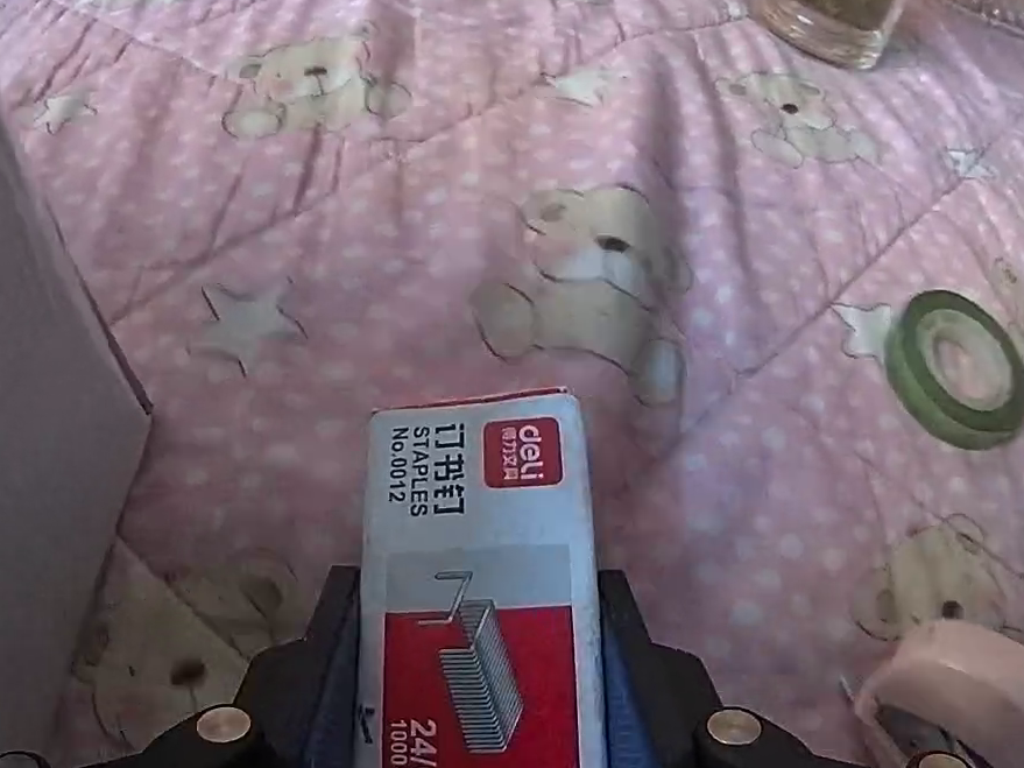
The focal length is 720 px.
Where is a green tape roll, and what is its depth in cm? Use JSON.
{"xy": [944, 338], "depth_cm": 17.3}
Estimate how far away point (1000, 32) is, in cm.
33.4
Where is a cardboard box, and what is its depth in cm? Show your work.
Position in the image: (478, 648)
Endpoints: (362, 607), (597, 607)
Apparent span = 597 − 362 = 235 px
Physical span ≈ 3.8 cm
Distance = focal length × physical span / apparent span = 720 × 3.8 / 235 = 11.6 cm
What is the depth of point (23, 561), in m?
0.093
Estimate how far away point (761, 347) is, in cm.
17.2
